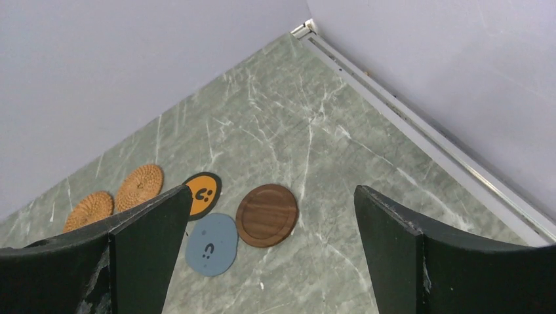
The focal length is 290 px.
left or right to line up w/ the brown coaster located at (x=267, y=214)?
left
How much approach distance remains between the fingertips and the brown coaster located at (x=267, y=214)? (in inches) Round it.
4 in
